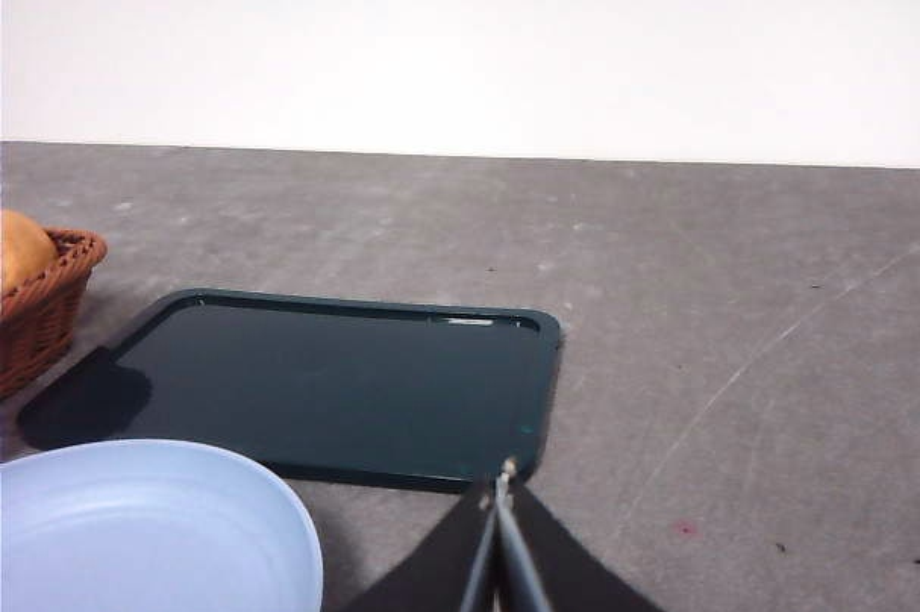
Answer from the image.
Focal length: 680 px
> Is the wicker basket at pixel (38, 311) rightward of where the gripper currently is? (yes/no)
No
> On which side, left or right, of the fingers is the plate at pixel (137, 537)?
left
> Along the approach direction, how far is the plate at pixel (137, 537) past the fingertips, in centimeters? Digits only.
14.0
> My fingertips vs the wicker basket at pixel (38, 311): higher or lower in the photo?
Lower
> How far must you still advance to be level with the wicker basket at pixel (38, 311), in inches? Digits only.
9.6
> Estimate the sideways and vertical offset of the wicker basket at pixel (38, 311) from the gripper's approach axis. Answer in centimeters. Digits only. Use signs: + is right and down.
(-24.2, 3.4)
